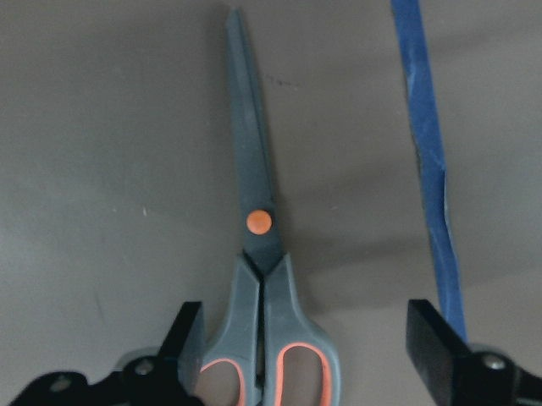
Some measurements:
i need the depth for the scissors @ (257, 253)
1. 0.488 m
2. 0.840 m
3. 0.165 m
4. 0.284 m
3. 0.165 m
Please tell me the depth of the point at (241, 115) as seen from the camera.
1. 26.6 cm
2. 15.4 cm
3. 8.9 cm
2. 15.4 cm
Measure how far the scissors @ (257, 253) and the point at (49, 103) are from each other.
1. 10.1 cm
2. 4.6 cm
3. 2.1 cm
1. 10.1 cm
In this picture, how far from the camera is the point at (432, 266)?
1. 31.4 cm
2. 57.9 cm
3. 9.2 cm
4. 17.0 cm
4. 17.0 cm
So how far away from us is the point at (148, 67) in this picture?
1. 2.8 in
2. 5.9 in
2. 5.9 in
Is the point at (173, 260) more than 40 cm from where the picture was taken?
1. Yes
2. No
2. No
